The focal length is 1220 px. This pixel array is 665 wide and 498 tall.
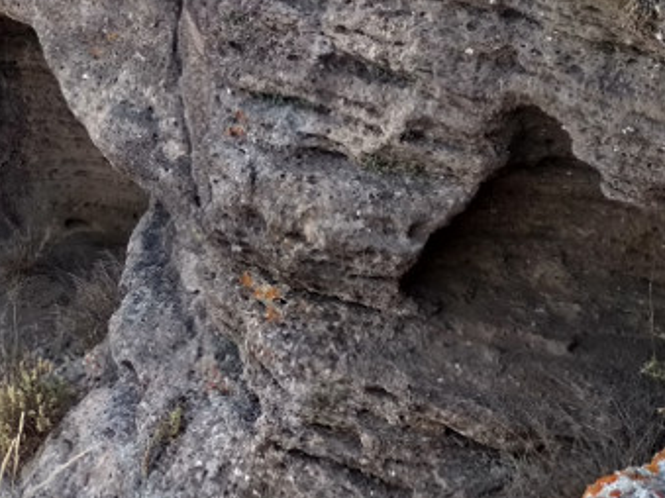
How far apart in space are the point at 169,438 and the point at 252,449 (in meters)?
0.45

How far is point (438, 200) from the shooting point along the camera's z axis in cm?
371

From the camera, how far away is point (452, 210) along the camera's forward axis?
3714mm

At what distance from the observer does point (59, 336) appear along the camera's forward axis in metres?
5.76

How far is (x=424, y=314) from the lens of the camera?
3.91 m

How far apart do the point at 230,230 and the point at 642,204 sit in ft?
4.23

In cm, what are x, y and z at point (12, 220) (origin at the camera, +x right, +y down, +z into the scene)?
(-182, -17, 682)

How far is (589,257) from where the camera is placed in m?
3.95

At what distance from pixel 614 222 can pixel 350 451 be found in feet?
3.46

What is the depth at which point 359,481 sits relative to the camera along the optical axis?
3.84 meters

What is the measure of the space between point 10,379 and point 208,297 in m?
1.41

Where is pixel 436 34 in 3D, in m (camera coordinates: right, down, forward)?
(0.28, -0.59, 3.55)

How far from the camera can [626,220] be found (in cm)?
385

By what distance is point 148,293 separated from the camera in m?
4.90

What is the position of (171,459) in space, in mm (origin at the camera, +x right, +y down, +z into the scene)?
(-559, 735, 4191)

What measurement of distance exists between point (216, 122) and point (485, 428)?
1.31 meters

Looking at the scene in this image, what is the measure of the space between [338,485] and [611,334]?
3.06 ft

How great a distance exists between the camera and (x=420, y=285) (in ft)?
13.1
